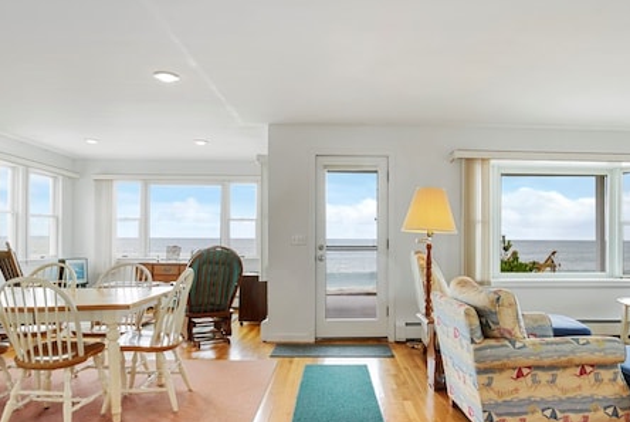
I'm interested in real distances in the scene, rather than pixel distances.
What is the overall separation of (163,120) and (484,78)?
10.8 feet

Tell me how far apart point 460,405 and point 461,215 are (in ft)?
8.37

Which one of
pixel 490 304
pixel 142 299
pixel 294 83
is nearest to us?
pixel 490 304

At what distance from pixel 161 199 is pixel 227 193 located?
1.10 meters

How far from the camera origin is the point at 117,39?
291 centimetres

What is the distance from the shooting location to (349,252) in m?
5.02

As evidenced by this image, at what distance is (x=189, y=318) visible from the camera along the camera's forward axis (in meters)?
5.09

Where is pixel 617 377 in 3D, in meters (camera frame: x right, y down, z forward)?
(1.66, 0.91, 2.37)

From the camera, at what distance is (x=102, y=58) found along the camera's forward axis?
3.25 metres

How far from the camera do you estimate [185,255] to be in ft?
25.5

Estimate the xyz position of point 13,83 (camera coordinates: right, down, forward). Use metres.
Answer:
(-2.36, -1.00, 3.86)

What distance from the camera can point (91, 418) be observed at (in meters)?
2.96

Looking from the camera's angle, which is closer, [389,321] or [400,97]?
[400,97]

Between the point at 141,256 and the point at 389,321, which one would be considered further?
the point at 141,256

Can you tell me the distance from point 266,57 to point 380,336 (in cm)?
319

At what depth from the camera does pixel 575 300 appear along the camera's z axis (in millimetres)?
4904

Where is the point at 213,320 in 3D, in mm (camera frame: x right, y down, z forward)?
(-1226, 1342, 5725)

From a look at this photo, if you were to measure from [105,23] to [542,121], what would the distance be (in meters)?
4.03

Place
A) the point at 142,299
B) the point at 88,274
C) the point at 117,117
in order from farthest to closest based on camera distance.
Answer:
the point at 88,274 > the point at 117,117 > the point at 142,299

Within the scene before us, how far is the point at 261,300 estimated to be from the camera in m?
6.04

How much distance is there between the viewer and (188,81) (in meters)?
3.72

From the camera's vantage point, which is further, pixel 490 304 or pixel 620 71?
pixel 620 71

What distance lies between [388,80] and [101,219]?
19.1 ft
